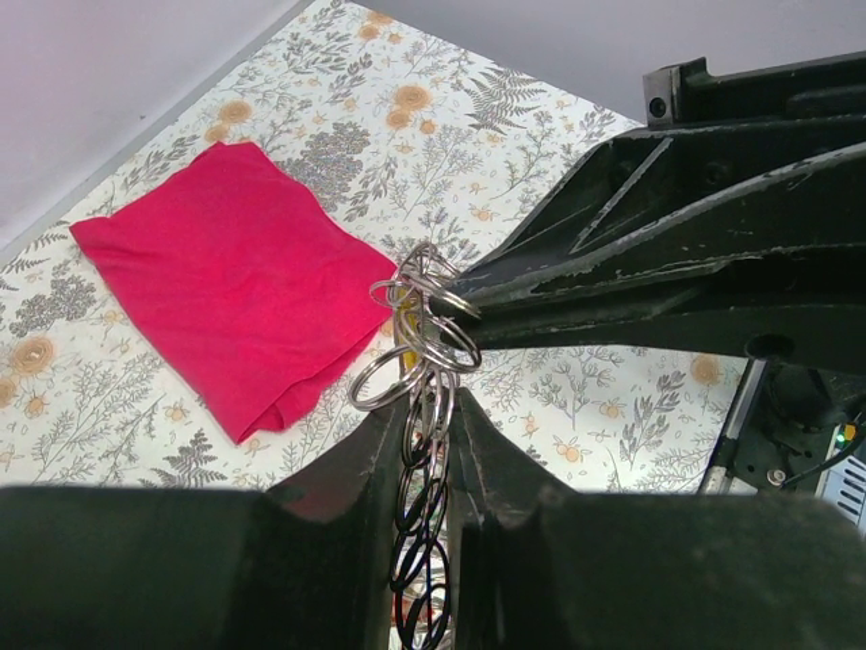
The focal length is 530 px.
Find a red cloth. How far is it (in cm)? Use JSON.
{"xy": [237, 271], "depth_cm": 52.8}
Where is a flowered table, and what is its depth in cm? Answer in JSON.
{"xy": [596, 408], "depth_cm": 49.0}
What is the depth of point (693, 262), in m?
0.117
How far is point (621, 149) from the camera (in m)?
0.159
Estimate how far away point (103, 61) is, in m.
0.567
